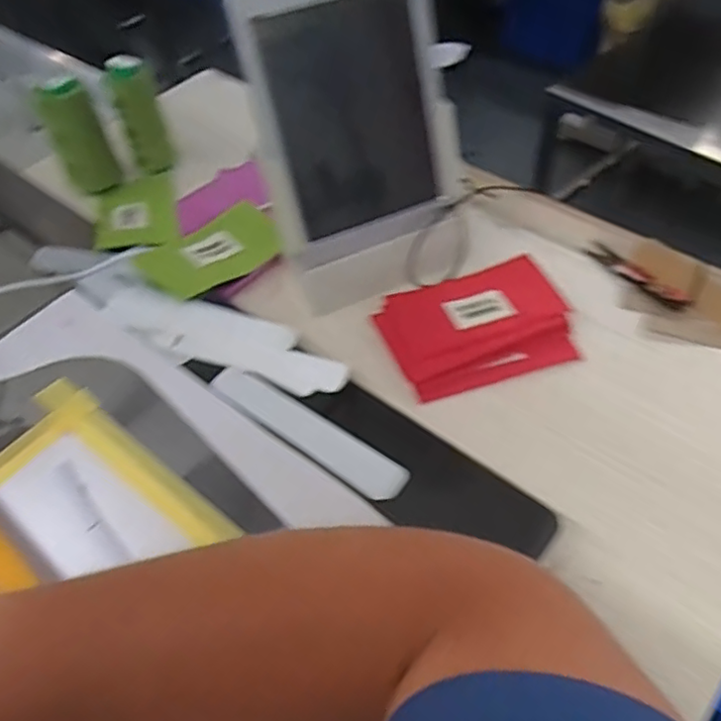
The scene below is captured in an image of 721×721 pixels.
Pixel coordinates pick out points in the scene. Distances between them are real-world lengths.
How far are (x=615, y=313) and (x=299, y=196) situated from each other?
11.11 inches

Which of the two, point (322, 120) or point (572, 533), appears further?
point (322, 120)

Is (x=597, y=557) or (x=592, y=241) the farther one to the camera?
(x=592, y=241)

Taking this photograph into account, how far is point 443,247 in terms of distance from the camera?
56.3cm

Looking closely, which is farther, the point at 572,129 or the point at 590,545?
the point at 572,129

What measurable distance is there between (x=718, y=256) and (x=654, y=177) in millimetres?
290

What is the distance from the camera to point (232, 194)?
0.708 meters

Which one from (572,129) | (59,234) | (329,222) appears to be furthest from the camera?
(572,129)

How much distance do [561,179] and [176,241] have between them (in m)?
1.671

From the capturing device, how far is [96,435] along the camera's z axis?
20.33 inches

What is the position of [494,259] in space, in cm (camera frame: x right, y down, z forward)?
(12.3, -9.2, 58.2)

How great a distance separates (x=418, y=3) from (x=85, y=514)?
1.434 ft

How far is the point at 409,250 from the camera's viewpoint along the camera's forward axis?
544mm

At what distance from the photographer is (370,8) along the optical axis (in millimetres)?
507

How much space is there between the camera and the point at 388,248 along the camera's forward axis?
547mm

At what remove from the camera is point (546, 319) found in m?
0.524

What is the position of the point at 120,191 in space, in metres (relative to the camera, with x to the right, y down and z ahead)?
(-0.258, -0.181, 0.684)

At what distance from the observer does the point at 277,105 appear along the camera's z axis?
45.9cm

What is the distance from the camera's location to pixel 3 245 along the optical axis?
2.327ft

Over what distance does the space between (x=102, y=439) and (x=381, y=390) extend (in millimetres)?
234

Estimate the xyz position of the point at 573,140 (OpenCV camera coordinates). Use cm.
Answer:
(67.3, -69.4, 200.7)

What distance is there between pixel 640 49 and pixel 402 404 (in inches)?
64.15

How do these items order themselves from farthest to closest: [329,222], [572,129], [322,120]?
[572,129], [329,222], [322,120]
